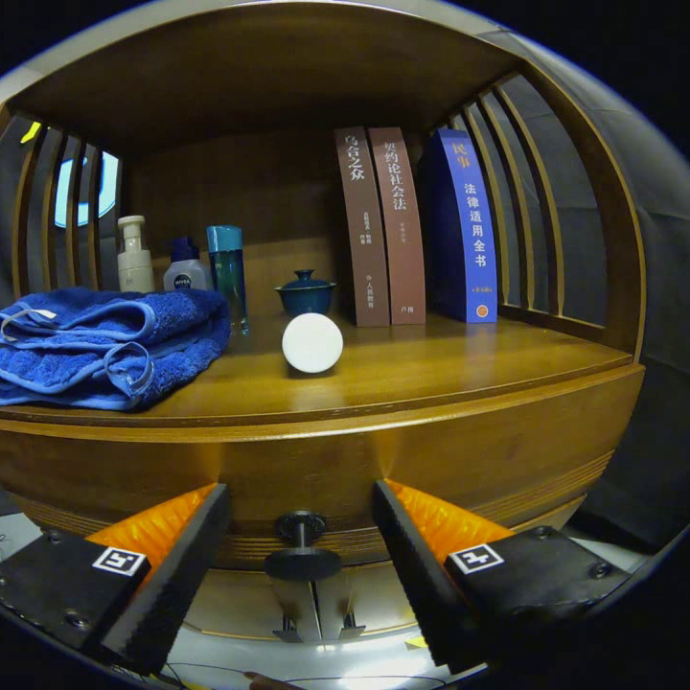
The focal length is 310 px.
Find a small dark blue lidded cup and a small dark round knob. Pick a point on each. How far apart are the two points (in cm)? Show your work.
Small dark blue lidded cup: pixel (305, 292), depth ≈ 35.3 cm
Small dark round knob: pixel (301, 529), depth ≈ 12.4 cm
Difference across the image ≈ 17.6 cm
Depth difference = 35.3 - 12.4 = 22.9 cm
Distance = sqrt(difference across the image^2 + depth difference^2) = sqrt(17.6^2 + 22.9^2) = 28.9 cm
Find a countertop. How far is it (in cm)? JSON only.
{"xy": [448, 369], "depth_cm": 17.7}
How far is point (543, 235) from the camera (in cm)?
23.3
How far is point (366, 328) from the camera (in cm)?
32.1
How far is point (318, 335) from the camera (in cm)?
18.5
